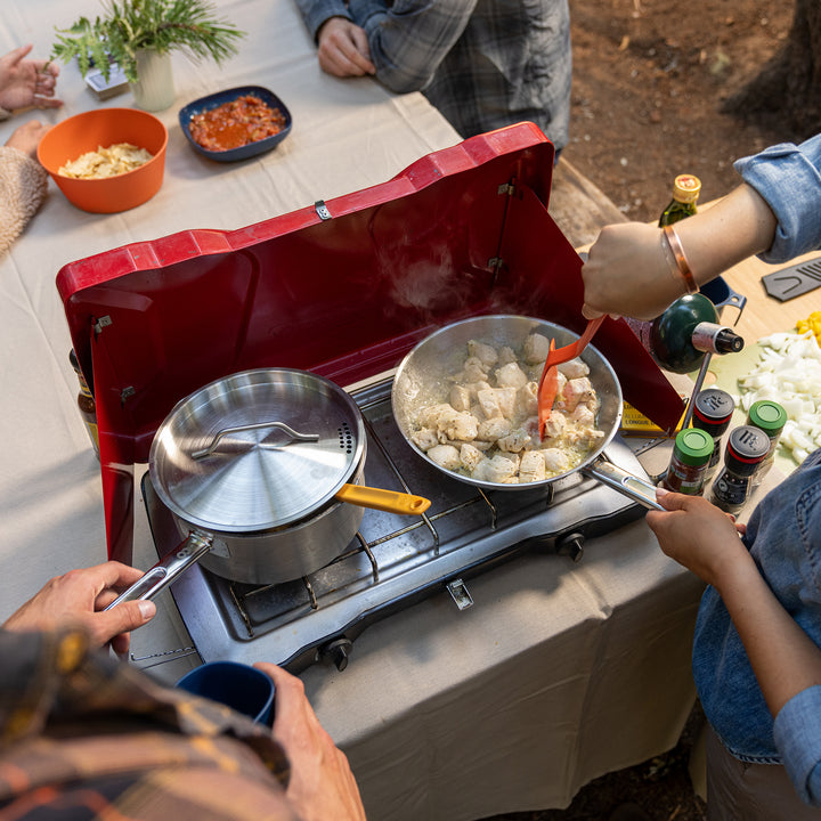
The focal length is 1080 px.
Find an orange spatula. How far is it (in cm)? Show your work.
Location: (553, 372)
Endpoints: (539, 438), (602, 315)
Apparent size = sqrt((602 - 539)^2 + (438 - 315)^2) = 138 px
Real size ≈ 14.5 cm
Distance = focal length * real size / apparent size = 1080 * 14.5 / 138 = 113.5 cm
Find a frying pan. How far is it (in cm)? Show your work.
Location: (512, 333)
Endpoints: (412, 351), (653, 486)
Apparent size = sqrt((653 - 412)^2 + (486 - 351)^2) = 276 px
Real size ≈ 30.4 cm
Distance = focal length * real size / apparent size = 1080 * 30.4 / 276 = 119.0 cm
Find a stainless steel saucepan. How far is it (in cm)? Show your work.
Location: (261, 478)
Endpoints: (111, 606), (359, 412)
Apparent size = sqrt((359 - 111)^2 + (606 - 412)^2) = 315 px
Real size ≈ 29.8 cm
Distance = focal length * real size / apparent size = 1080 * 29.8 / 315 = 102.2 cm
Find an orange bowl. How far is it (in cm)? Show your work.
Location: (105, 137)
Endpoints: (38, 155), (164, 159)
Apparent size = sqrt((164 - 38)^2 + (159 - 155)^2) = 126 px
Real size ≈ 17.4 cm
Distance = focal length * real size / apparent size = 1080 * 17.4 / 126 = 149.1 cm
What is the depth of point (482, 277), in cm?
127.7
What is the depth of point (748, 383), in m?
1.27
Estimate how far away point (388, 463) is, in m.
1.13
